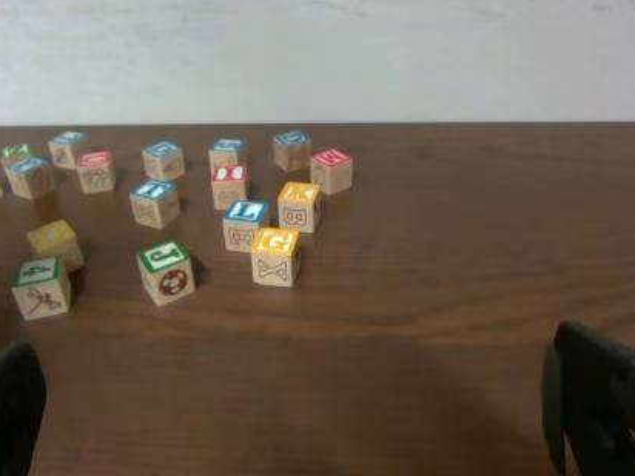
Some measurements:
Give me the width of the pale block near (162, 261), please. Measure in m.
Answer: My estimate is 0.035 m.
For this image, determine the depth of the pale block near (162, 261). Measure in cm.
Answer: Looks like 34.5 cm.
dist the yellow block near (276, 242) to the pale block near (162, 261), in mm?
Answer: Straight line: 80 mm.
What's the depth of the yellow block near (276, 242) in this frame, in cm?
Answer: 35.7 cm, roughly.
